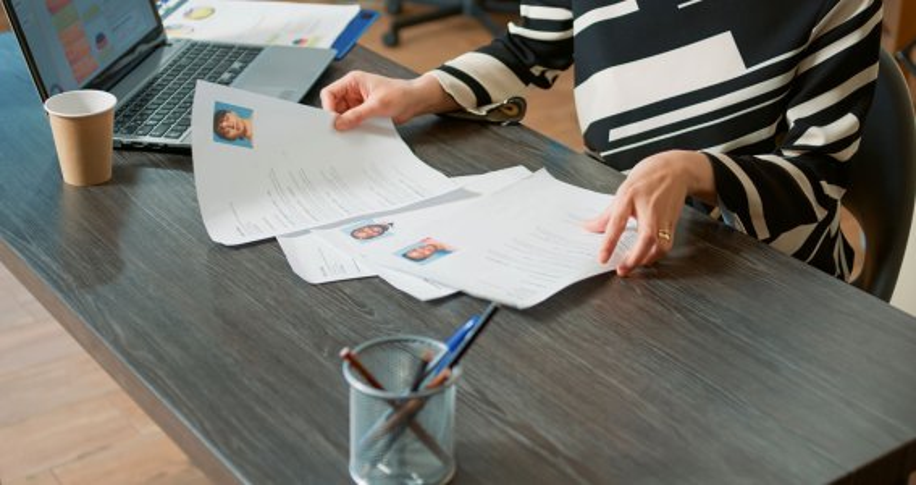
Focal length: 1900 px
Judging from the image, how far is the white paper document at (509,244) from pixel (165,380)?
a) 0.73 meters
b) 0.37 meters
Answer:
b)
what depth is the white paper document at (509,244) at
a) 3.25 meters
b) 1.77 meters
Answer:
b)
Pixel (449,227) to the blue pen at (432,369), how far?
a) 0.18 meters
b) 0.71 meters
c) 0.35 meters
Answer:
c)
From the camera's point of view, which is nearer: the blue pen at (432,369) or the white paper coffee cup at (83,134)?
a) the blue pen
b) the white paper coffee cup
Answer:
a)
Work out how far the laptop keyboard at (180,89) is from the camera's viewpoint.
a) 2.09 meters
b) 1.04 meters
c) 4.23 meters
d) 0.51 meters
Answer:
a)
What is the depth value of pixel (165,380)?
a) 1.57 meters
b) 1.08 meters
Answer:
a)
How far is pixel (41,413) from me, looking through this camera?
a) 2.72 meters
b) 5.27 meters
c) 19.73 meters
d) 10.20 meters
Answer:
a)
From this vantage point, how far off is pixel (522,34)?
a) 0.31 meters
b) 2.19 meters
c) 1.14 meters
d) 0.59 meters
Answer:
b)
